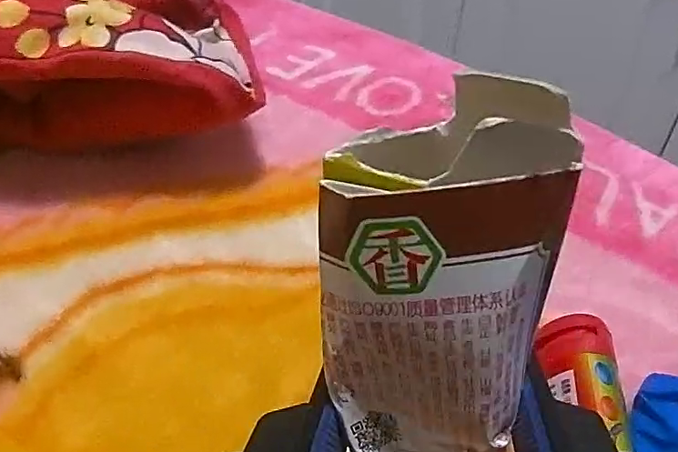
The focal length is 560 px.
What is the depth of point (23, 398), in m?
0.143
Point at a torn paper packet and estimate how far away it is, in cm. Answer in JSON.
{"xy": [440, 225], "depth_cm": 8.0}
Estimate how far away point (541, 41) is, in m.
0.821
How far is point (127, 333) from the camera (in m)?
0.172
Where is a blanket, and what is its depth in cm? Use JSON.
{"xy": [96, 323], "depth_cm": 17.2}
